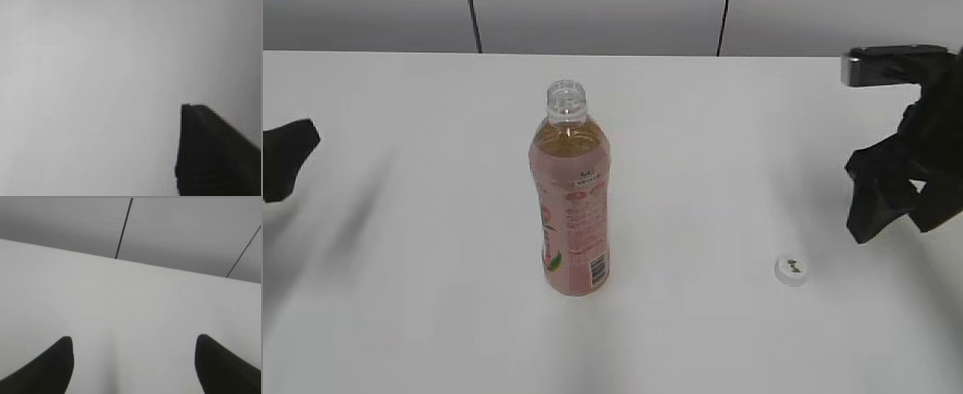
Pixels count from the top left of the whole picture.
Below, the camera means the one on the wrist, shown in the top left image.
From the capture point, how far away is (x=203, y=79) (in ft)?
0.682

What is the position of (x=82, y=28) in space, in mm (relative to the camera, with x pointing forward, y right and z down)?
(196, -20, -30)

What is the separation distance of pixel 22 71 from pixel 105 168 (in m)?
0.064

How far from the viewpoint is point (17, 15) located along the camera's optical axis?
0.635ft

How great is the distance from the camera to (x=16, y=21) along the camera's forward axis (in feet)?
0.640

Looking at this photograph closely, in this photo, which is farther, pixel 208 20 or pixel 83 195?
pixel 83 195

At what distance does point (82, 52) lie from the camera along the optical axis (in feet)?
0.663

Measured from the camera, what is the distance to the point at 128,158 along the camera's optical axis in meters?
0.230

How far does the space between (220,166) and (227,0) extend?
109 mm

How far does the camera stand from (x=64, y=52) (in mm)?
202

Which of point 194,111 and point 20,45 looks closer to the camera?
point 194,111

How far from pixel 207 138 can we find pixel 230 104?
4.49 inches

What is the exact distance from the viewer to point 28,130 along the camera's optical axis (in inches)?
8.77

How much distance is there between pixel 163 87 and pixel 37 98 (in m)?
0.058

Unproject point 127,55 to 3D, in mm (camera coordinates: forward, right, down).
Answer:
(203, -1, -19)

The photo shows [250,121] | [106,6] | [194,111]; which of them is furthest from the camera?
[250,121]

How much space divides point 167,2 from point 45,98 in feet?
0.236

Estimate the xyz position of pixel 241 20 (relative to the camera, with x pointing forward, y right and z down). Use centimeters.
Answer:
(19.4, 4.5, -3.2)

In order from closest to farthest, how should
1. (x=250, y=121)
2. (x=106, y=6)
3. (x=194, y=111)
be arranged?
(x=194, y=111)
(x=106, y=6)
(x=250, y=121)

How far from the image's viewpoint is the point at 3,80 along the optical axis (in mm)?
209

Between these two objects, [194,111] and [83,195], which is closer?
[194,111]

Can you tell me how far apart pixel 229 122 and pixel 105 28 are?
71 millimetres

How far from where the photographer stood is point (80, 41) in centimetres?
19.9
